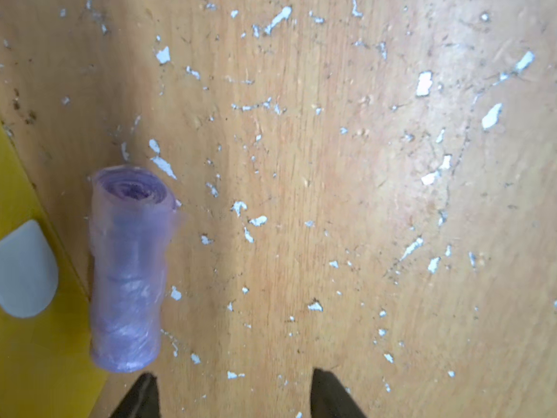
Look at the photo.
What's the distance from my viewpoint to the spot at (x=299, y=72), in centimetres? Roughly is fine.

About 13 centimetres.

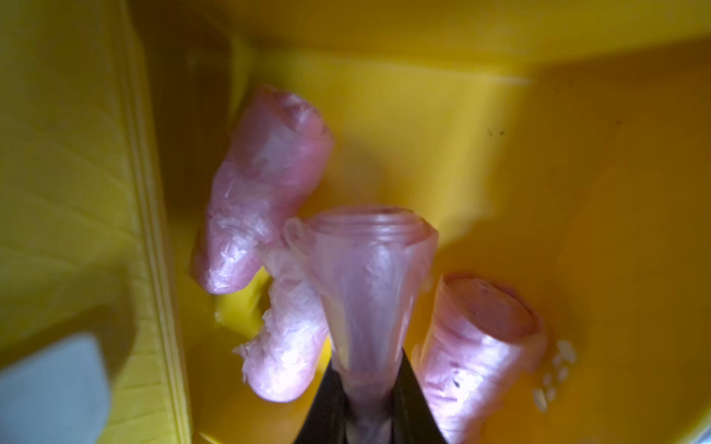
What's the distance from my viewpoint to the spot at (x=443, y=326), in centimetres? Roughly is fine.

About 10 centimetres.

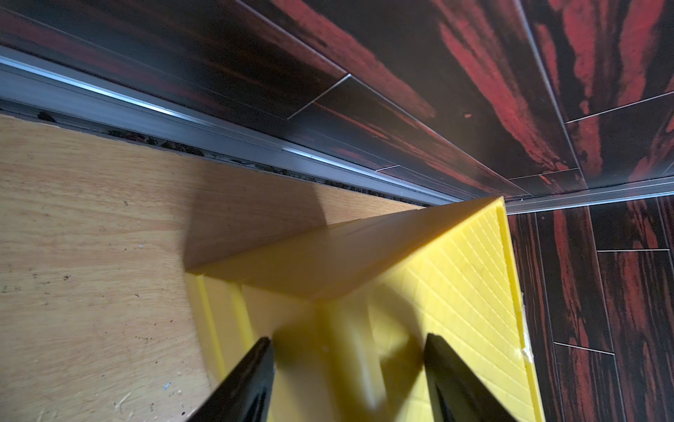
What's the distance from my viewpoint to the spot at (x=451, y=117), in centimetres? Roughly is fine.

About 26 centimetres.

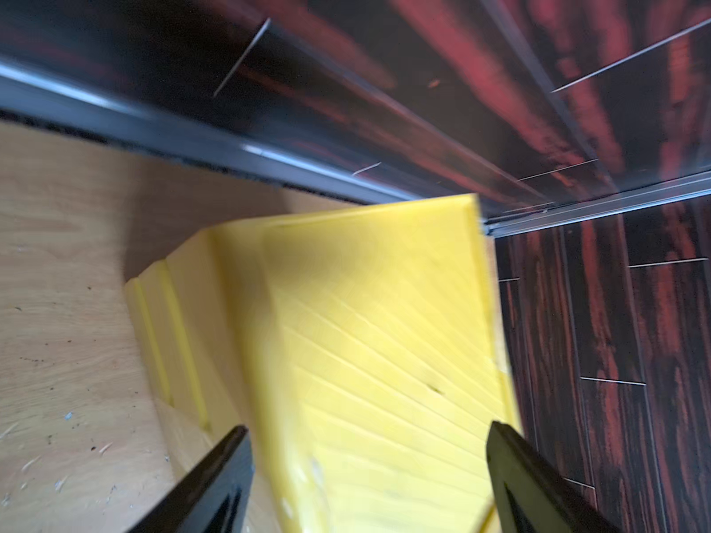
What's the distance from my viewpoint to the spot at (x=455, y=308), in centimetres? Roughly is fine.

About 19 centimetres.

